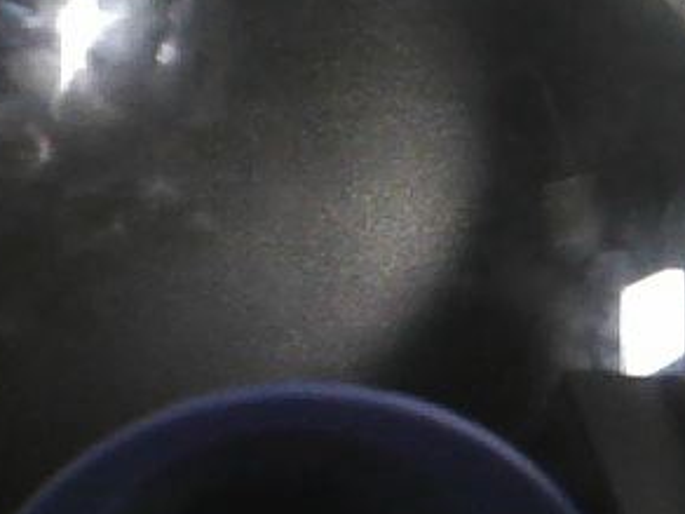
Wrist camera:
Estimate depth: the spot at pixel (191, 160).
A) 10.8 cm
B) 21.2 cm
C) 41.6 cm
B) 21.2 cm

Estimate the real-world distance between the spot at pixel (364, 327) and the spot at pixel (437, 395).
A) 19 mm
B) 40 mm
A) 19 mm

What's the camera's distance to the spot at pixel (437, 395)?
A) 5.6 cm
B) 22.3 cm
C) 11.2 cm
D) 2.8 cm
B) 22.3 cm

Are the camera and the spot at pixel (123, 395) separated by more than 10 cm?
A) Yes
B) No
A) Yes

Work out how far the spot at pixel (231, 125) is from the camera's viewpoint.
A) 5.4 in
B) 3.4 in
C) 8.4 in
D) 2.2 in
C) 8.4 in

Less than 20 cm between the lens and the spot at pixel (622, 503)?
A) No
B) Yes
B) Yes

